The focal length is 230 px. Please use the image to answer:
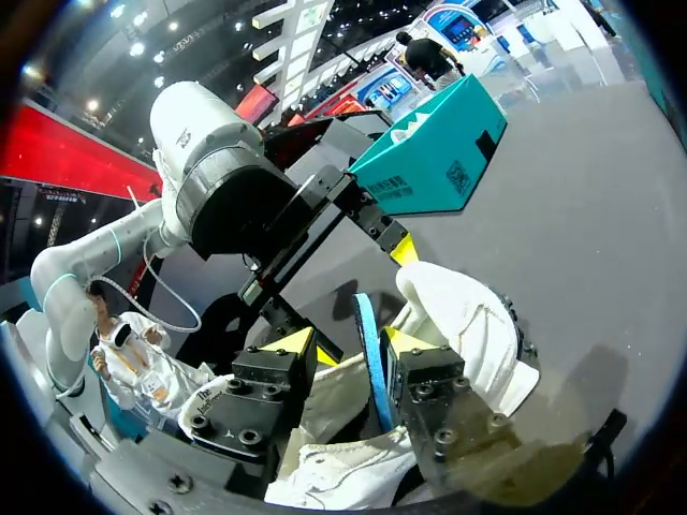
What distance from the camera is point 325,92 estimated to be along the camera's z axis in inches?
247.61

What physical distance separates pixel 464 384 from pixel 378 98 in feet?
25.91

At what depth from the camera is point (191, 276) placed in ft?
7.00

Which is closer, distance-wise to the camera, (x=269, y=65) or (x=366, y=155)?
(x=366, y=155)

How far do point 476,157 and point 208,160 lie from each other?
390mm

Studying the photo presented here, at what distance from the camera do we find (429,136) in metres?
0.29

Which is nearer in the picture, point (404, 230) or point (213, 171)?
point (213, 171)

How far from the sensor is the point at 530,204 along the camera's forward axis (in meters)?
0.21

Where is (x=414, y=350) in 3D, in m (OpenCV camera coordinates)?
(0.027, 0.042, 0.082)

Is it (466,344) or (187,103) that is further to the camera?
(187,103)

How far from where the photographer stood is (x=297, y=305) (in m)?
0.61

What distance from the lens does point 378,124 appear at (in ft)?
9.03

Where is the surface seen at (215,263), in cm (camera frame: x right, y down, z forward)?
(-150.6, 18.4, 226.2)

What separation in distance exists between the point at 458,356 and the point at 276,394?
68 millimetres

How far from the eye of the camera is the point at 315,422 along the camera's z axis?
0.13 m

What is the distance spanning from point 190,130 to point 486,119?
483mm

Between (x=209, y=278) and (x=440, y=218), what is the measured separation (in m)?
2.56

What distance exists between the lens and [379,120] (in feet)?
9.07

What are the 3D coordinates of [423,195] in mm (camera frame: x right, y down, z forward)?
(129, -89, 371)

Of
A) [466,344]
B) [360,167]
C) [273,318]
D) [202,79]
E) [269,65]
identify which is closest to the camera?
[466,344]

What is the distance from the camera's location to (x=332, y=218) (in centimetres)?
264.5

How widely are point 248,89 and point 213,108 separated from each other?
23.893 ft

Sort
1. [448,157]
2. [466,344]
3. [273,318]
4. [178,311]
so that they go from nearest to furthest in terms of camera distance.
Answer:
[466,344] < [273,318] < [448,157] < [178,311]
